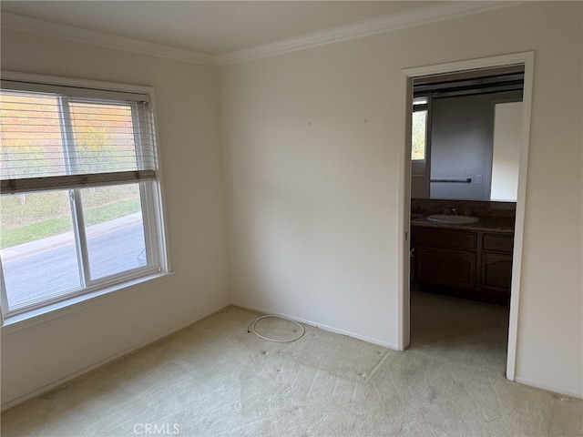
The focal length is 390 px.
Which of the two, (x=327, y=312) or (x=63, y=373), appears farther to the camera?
(x=327, y=312)

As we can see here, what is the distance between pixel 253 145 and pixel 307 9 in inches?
53.8

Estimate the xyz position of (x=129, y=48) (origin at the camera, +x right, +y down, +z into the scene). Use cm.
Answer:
(-123, -129, 293)

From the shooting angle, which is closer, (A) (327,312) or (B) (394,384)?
(B) (394,384)

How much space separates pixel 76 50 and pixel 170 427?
2.53 meters

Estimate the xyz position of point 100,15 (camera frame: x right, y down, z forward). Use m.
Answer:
(-1.18, -1.25, 2.39)

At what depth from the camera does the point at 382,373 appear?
2721mm

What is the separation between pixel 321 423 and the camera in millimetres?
2250

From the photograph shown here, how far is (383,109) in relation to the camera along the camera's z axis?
9.16 feet

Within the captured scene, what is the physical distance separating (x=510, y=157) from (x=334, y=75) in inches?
83.5

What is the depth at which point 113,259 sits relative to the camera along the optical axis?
3076 mm

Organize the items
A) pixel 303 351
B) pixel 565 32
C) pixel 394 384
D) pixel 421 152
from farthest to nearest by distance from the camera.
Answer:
1. pixel 421 152
2. pixel 303 351
3. pixel 394 384
4. pixel 565 32

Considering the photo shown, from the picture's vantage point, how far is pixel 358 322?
3.22 m

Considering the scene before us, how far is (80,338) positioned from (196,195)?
147 centimetres

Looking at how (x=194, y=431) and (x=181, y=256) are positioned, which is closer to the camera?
(x=194, y=431)

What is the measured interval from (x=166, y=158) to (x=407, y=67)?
2027mm

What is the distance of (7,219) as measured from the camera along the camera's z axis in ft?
8.13

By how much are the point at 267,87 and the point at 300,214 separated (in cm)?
113

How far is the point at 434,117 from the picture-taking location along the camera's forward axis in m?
4.29

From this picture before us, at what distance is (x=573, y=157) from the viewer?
2201 mm

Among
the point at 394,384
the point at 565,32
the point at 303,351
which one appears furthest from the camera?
the point at 303,351

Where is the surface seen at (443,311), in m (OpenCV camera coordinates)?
(1.47, 0.90, 3.74)

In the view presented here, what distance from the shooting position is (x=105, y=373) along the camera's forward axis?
2826 millimetres
